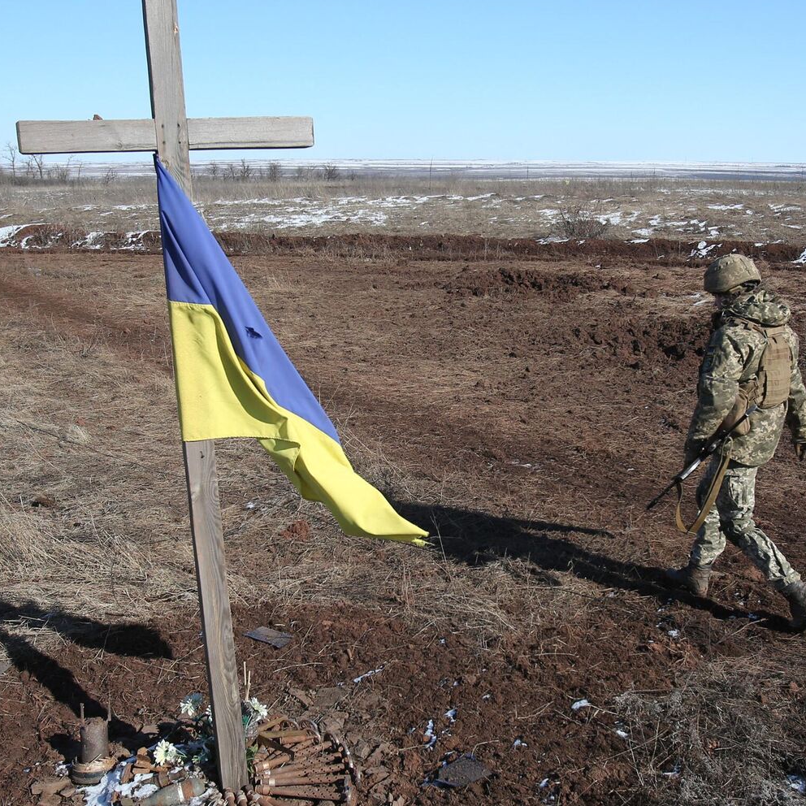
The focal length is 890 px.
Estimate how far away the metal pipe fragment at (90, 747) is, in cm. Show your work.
Edge pixels: (102, 718), (89, 785)
Real span ≈ 26.1 cm
Span in the image = √((102 - 89)² + (785 - 718)²) = 68 px
Depth = focal length × real span / span in the image = 890 × 26.1 / 68 = 341.6 cm
